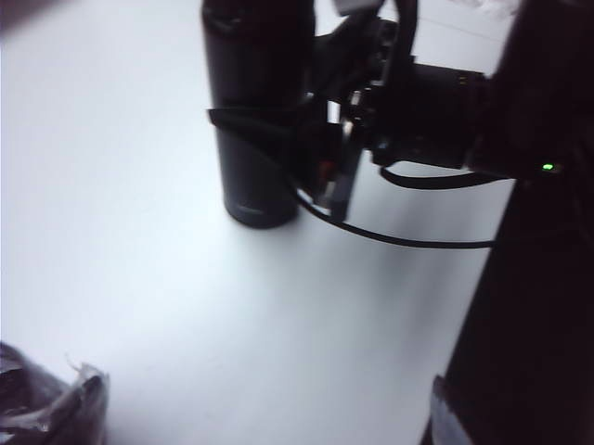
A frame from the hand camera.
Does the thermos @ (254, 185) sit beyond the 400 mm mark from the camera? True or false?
false
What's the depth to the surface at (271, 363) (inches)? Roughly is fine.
I'd estimate 11 in.
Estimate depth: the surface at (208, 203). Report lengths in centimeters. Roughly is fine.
37 cm.
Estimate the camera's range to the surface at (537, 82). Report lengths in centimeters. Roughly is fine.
20 cm from the camera.
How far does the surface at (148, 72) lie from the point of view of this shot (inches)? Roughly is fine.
That's 19 in.
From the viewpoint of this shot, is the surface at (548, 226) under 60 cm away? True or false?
true
